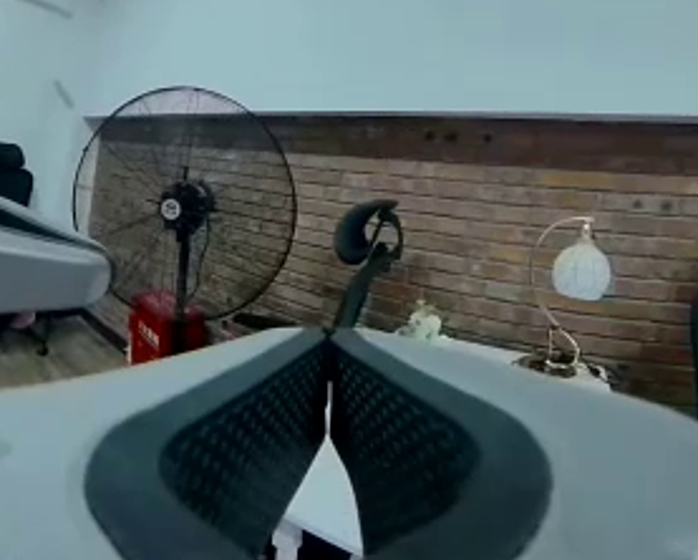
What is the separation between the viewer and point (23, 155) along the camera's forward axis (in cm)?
201.5

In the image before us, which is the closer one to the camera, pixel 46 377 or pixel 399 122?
pixel 399 122

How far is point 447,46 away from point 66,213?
281.3 centimetres

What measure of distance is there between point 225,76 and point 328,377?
165.8 centimetres

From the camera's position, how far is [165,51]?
1.63 metres

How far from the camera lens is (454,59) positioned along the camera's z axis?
970 mm

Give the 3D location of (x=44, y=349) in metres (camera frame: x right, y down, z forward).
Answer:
(-1.806, 0.539, 2.050)

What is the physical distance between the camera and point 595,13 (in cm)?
75.8

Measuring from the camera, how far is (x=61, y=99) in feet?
6.92

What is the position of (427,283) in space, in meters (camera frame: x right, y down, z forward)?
(0.252, 0.017, 1.268)

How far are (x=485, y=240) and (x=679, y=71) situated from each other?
72.2 centimetres

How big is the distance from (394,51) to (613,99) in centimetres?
66.8

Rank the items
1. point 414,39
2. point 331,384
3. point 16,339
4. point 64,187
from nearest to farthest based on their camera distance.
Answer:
point 331,384 < point 414,39 < point 16,339 < point 64,187

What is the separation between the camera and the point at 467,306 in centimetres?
121.5

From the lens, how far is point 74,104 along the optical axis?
2.19m

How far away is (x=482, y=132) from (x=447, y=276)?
46.9cm

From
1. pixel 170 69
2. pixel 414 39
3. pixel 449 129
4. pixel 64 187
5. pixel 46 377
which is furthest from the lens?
pixel 64 187

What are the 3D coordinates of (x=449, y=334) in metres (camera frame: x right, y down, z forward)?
(0.318, 0.180, 1.255)

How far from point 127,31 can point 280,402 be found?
105.26 inches

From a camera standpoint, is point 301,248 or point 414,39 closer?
point 414,39

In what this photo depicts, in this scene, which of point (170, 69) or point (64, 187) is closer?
point (170, 69)

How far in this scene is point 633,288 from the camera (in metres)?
0.98

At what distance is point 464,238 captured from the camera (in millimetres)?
1186
